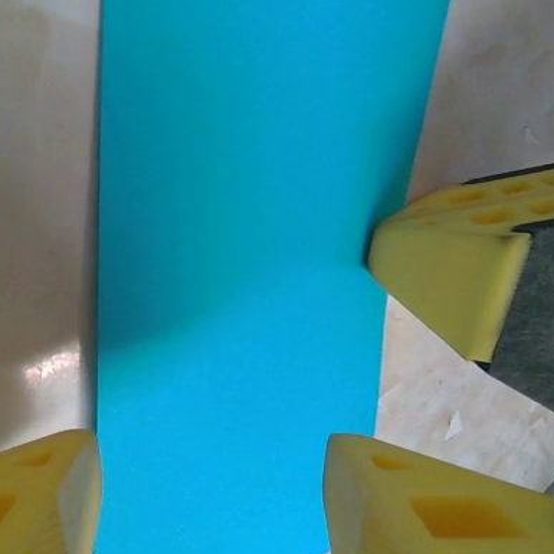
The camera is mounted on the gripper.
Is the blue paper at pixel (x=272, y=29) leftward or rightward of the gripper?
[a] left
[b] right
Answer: b
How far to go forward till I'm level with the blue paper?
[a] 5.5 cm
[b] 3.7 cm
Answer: a
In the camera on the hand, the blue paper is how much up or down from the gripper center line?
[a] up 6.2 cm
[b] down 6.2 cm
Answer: a
